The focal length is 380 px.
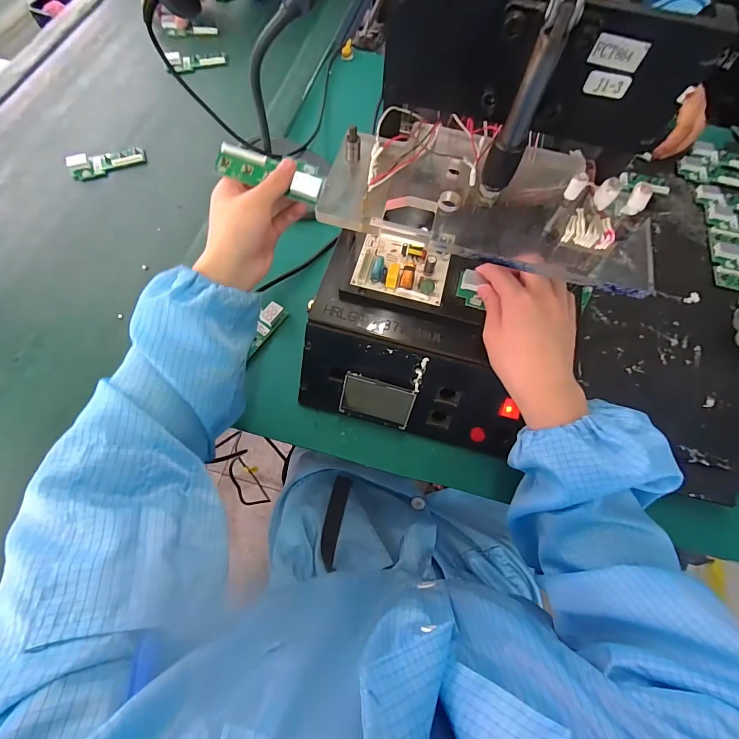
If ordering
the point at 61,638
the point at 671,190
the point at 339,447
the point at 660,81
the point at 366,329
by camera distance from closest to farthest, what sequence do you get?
1. the point at 61,638
2. the point at 660,81
3. the point at 366,329
4. the point at 339,447
5. the point at 671,190

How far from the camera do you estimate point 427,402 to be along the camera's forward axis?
379 millimetres

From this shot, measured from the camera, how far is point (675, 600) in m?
0.24

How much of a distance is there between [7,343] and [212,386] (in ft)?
1.01

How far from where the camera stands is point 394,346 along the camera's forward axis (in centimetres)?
35.6

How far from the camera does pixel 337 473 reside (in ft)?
1.84

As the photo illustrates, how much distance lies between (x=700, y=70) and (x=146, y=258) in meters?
0.55

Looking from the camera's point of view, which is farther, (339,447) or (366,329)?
(339,447)

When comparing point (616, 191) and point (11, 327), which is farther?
point (11, 327)

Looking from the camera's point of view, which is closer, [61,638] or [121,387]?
[61,638]

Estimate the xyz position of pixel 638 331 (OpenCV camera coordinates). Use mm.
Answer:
(323, -46, 450)

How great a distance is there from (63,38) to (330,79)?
46.6cm

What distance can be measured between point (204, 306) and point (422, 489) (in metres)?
0.43

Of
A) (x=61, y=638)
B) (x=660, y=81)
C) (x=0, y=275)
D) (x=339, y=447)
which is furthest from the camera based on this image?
(x=0, y=275)

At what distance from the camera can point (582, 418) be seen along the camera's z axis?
0.29m

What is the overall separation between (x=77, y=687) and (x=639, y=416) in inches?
14.95

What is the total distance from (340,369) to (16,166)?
57.7 cm

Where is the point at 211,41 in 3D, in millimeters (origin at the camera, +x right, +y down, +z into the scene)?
(-274, -571, 654)

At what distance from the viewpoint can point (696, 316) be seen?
45.8 centimetres

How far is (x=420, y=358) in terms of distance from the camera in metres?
0.35

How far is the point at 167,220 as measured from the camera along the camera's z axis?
0.51 metres

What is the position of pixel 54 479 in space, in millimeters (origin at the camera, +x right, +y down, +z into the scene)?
(-210, 73, 251)

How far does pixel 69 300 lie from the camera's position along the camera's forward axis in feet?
1.49
